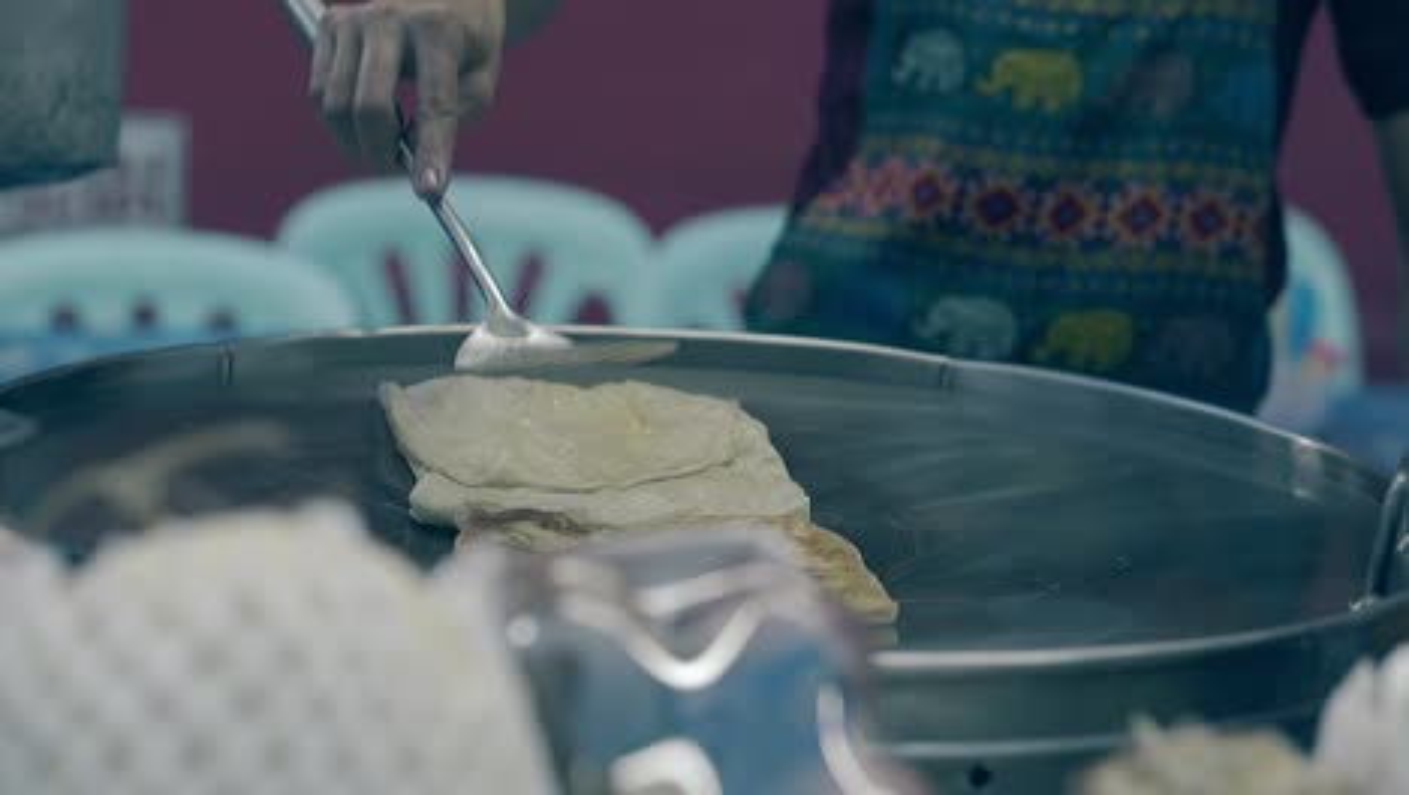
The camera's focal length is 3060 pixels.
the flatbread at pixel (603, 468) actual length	0.3 metres.
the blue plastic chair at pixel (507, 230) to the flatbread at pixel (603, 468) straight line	1.6 metres.
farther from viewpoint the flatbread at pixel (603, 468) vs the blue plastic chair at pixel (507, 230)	The blue plastic chair.
